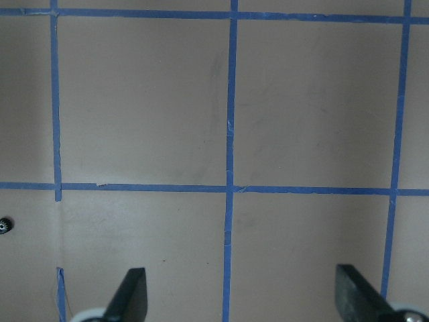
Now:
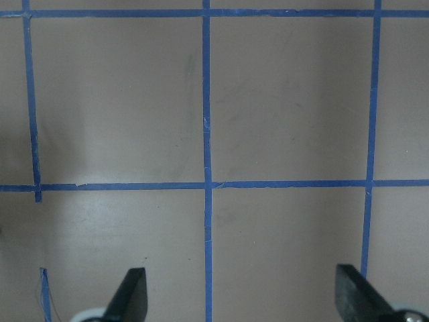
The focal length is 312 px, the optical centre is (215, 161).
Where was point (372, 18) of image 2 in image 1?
[401, 25]
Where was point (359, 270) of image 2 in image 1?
[380, 280]
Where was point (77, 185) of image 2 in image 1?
[98, 185]
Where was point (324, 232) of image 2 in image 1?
[346, 240]
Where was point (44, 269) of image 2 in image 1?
[61, 269]
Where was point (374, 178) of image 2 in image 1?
[398, 187]
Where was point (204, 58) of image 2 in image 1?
[230, 60]
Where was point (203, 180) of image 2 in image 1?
[225, 184]
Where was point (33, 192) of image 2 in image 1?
[53, 190]
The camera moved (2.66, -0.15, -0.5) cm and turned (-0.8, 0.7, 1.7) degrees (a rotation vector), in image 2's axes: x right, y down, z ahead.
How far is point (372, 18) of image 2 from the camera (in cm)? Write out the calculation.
Match in image 1: (401, 25)
Lens distortion: small
With the camera's turn undone = (401, 25) rotated by (0.8, -0.7, -1.7) degrees = (393, 15)
Shift in x = 393 - 372 = 21 px
Pixels from centre = 393 - 215 = 178 px
Depth = (focal length * move right - pixels from centre * move ahead) / shift = (312 * 2.66 - 178 * (-0.5)) / 21 = (829.92 - (-89)) / 21 = 918.92 / 21 = 43.8 cm
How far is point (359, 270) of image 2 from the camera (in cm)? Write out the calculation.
Match in image 1: (380, 280)
Lens distortion: small
With the camera's turn undone = (380, 280) rotated by (0.8, -0.7, -1.7) degrees = (378, 269)
Shift in x = 378 - 359 = 19 px
Pixels from centre = 378 - 215 = 163 px
Depth = (focal length * move right - pixels from centre * move ahead) / shift = (312 * 2.66 - 163 * (-0.5)) / 19 = (829.92 - (-81.5)) / 19 = 911.42 / 19 = 48.0 cm
